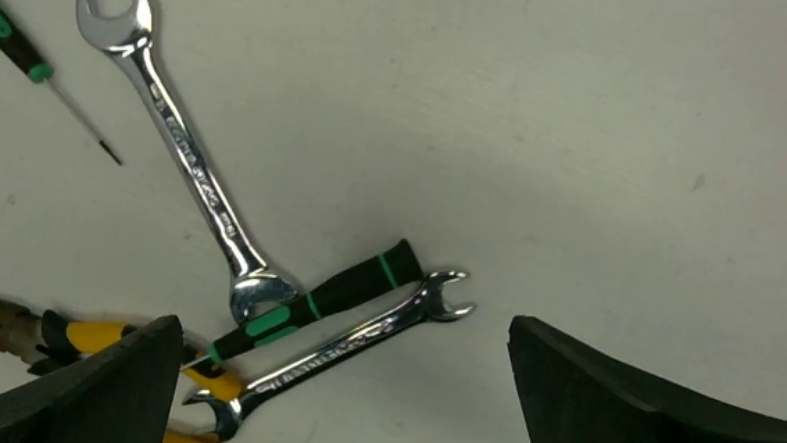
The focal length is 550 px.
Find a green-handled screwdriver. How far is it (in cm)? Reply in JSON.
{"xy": [315, 299], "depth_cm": 22.5}
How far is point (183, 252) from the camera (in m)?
0.240
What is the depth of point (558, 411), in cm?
11.5
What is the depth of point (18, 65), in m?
0.225
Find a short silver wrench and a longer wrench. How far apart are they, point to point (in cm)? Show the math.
Short silver wrench: at (332, 347), depth ≈ 24.0 cm
Longer wrench: at (183, 150), depth ≈ 23.0 cm
Difference across the image ≈ 10.5 cm
Depth difference = 24.0 − 23.0 = 1.0 cm
Total distance = √(difference across the image² + depth difference²) = √(10.5² + 1.0²) = 10.5 cm
